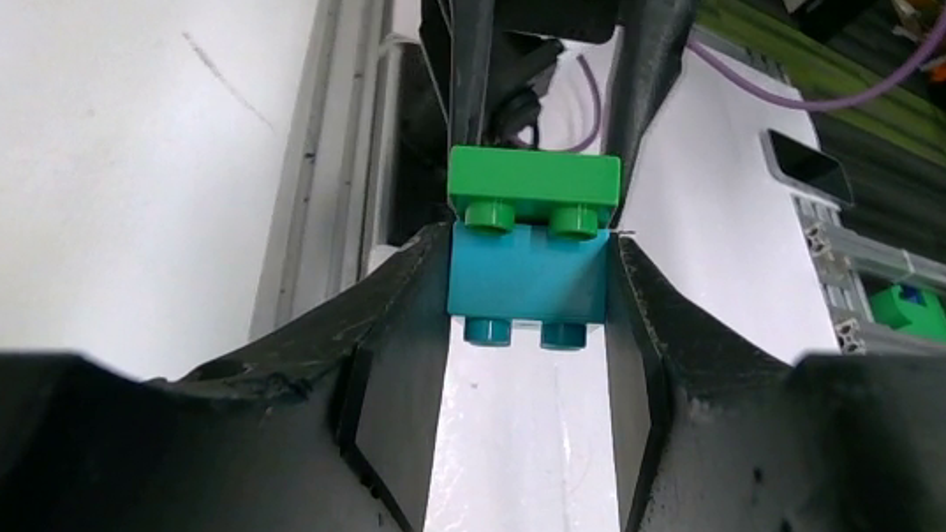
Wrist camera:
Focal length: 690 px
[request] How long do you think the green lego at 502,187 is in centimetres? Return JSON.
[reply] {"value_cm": 3}
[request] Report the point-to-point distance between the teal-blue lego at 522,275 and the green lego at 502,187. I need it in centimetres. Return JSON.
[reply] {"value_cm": 2}
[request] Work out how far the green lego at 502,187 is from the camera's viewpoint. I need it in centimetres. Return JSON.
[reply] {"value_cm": 13}
